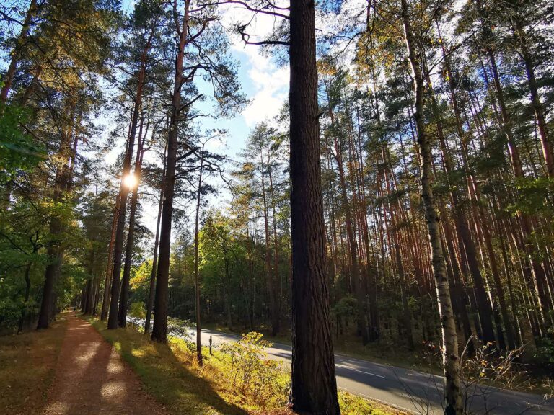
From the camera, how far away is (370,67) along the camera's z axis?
7427 millimetres

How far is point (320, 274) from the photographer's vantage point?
387 cm

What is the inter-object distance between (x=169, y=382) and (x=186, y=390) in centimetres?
62

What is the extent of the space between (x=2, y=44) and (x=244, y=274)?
2734 cm

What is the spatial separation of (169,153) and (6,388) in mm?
8507

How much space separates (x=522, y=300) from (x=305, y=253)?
22.3 metres

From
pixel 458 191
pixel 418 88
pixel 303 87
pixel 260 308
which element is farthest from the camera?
pixel 260 308

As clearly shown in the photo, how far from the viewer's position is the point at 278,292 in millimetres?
24883

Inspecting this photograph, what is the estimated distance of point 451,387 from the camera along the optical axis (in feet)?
14.2

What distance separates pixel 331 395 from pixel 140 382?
4.97 meters

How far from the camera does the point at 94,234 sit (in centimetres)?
2113

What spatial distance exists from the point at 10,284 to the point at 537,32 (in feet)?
67.4

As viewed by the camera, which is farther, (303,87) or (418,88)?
(418,88)

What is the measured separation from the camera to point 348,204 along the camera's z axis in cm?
1844

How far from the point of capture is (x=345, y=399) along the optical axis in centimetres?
688

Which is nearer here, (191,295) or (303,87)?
(303,87)

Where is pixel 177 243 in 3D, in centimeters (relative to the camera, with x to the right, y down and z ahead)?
(-1579, 563, 4184)

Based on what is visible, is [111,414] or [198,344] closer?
[111,414]

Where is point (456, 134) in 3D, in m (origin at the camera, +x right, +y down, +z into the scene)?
(10.02, -4.15, 16.91)

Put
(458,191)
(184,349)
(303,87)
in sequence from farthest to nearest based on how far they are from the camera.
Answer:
1. (458,191)
2. (184,349)
3. (303,87)

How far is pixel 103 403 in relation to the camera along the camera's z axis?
5102mm

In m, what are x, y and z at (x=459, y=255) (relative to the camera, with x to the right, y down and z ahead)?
(13.42, 3.61, 22.29)

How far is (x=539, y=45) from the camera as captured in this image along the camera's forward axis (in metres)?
11.2
